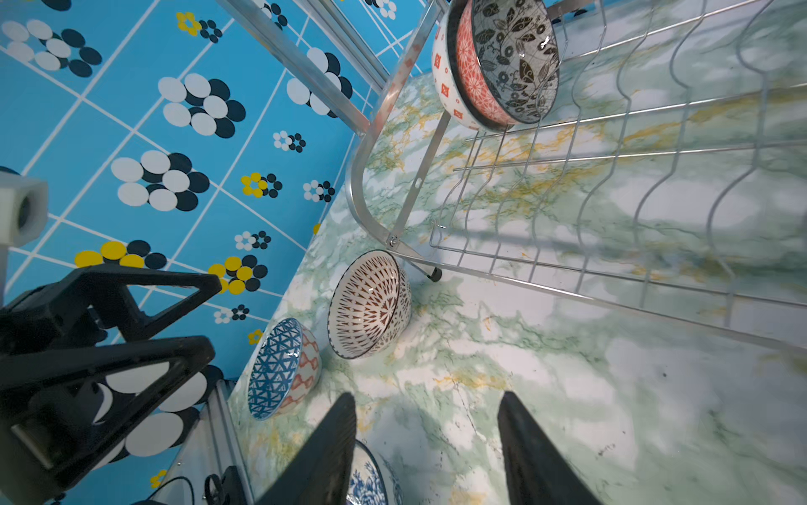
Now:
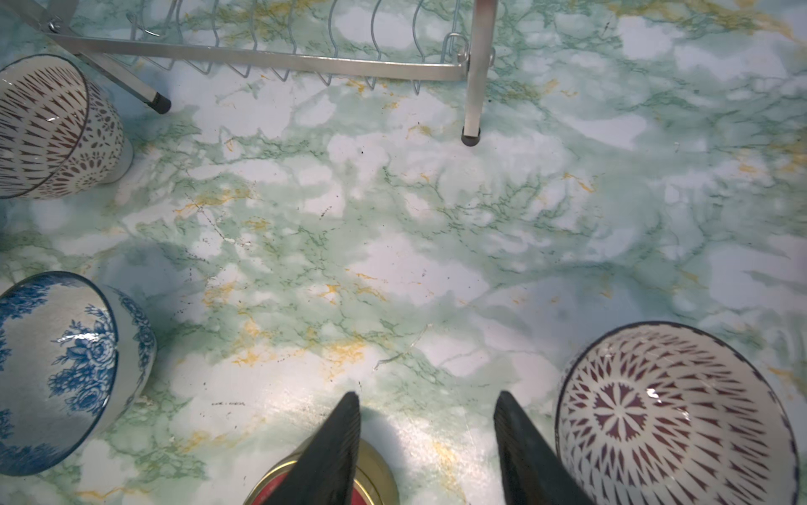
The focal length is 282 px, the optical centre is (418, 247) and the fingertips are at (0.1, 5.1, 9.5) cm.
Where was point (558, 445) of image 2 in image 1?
out of view
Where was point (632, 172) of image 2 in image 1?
out of view
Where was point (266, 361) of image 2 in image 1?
out of view
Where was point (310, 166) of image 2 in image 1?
[581, 374]
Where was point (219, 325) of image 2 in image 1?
out of view
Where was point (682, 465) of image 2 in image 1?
out of view
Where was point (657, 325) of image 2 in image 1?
out of view
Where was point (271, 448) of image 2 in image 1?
out of view
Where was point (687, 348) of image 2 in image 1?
out of view
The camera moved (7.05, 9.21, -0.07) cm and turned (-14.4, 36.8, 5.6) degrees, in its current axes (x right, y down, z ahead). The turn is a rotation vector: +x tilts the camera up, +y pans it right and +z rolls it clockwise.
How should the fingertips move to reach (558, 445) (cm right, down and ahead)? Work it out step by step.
In image 1: out of view, so can't triangulate
Estimated depth ≈ 15.2 cm
Right of the camera ≈ 7.5 cm
Down from the camera ≈ 10.0 cm
Offset = (right, down, depth) - fingertips = (7.5, 10.0, 15.2) - (0.1, 5.1, 9.5) = (7.4, 4.9, 5.7) cm
Would the fingertips close on that exact spot? no
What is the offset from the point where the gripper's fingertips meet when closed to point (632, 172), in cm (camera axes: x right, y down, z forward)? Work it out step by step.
In image 1: out of view, so can't triangulate
Estimated depth ≈ 23.6 cm
Right of the camera ≈ 17.8 cm
Down from the camera ≈ -5.8 cm
Offset = (right, down, depth) - fingertips = (17.8, -5.8, 23.6) - (0.1, 5.1, 9.5) = (17.7, -10.9, 14.1) cm
Would the fingertips close on that exact spot? no
